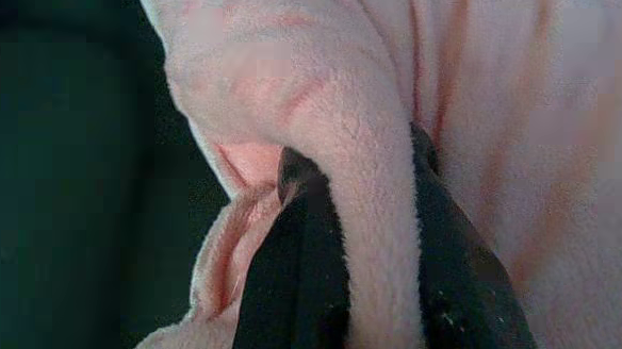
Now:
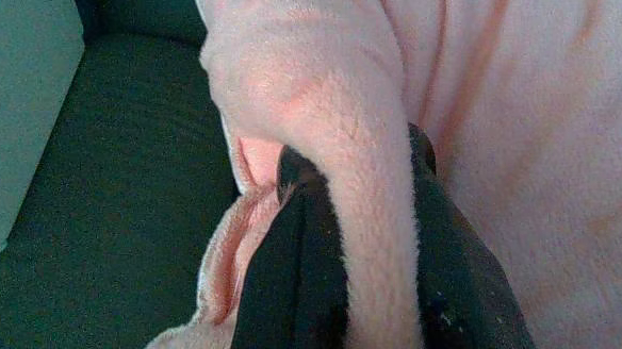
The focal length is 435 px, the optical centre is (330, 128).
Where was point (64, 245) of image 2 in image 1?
out of view
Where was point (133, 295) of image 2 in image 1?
[40, 235]
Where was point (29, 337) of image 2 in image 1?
out of view
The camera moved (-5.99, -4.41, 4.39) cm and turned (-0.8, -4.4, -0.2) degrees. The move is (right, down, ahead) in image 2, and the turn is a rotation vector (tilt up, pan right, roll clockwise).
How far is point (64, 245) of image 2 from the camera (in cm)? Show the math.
Same point in image 1: out of view, so can't triangulate
Estimated depth ≈ 32.2 cm
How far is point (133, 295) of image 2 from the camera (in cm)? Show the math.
Same point in image 1: (40, 235)
Lens distortion: small
With the camera's turn undone = (40, 235) rotated by (0.8, 4.4, 0.2) degrees = (86, 223)
Parallax in y = 223 - 295 = -72 px
Pixels from centre = 223 - 128 = 95 px
Depth = (focal length * move down - pixels from centre * move ahead) / parallax = (435 * (-4.41) - 95 * 4.39) / (-72) = (-1918.35 - 417.05) / (-72) = -2335.4 / (-72) = 32.4 cm
